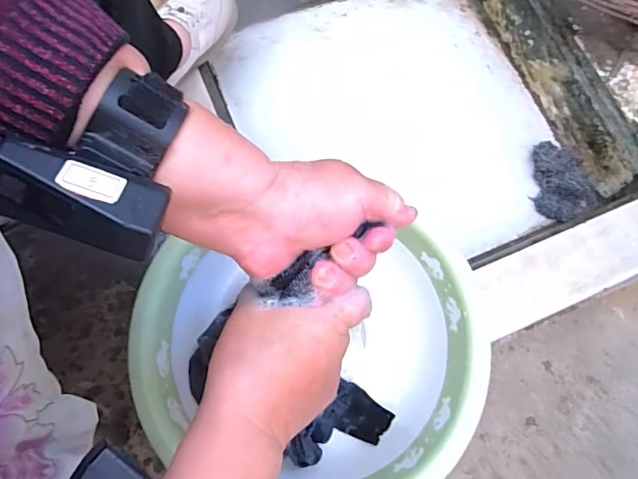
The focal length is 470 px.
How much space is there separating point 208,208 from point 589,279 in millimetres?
561

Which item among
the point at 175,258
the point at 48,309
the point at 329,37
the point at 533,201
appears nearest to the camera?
the point at 175,258

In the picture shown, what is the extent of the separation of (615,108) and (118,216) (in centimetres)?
75.5

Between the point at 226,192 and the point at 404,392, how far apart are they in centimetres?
40.2

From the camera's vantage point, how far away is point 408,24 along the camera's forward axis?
2.825ft

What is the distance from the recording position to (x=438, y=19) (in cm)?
86.3

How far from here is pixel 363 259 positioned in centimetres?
29.0

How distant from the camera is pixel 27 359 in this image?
40.0 centimetres

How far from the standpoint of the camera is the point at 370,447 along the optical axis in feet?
1.75

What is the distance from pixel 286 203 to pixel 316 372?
4.06 inches

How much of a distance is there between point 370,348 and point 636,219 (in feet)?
1.35

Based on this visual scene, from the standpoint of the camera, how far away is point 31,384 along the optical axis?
39.6 centimetres

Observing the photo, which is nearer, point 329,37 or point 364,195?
point 364,195

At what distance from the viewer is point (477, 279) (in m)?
0.63

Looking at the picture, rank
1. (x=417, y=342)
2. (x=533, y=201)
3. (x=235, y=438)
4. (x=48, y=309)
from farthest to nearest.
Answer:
(x=533, y=201)
(x=48, y=309)
(x=417, y=342)
(x=235, y=438)

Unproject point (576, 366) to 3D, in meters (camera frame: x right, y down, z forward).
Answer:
(0.403, 0.198, 0.734)

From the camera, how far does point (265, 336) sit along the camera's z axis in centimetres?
27.3

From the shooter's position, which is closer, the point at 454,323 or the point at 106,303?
the point at 454,323

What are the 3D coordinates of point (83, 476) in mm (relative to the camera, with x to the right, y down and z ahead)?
(-112, 113, 224)

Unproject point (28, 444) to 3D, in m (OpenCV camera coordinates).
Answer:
(-0.243, 0.172, 0.393)

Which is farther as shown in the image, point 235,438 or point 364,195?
point 364,195

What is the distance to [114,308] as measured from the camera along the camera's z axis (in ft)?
2.30

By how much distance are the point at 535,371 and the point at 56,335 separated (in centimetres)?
72.5
